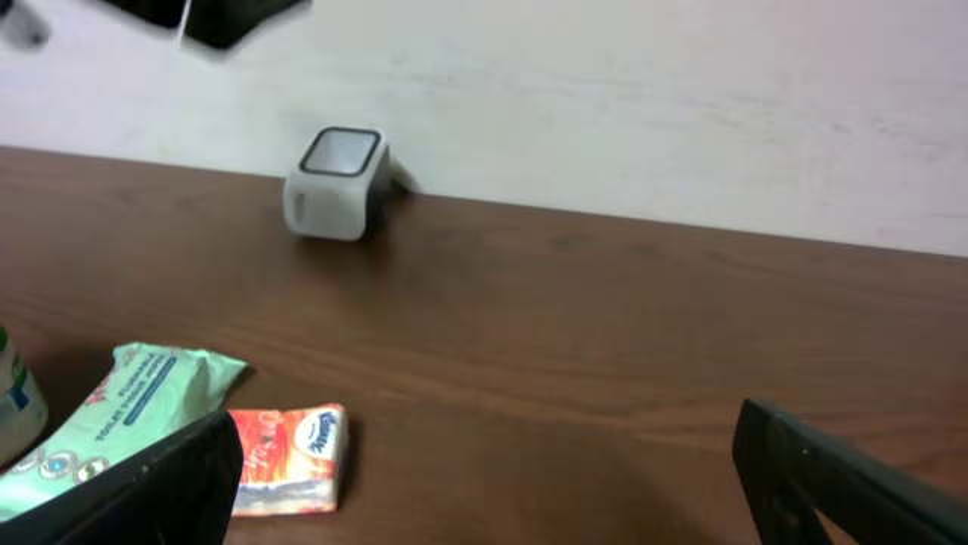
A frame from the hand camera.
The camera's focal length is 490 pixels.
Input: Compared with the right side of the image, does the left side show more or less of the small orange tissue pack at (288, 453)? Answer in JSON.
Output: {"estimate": "more"}
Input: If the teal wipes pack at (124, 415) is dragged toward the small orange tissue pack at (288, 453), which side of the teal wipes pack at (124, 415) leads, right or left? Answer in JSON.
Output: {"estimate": "right"}
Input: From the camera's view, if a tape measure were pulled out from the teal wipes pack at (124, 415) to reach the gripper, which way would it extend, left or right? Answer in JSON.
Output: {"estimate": "right"}
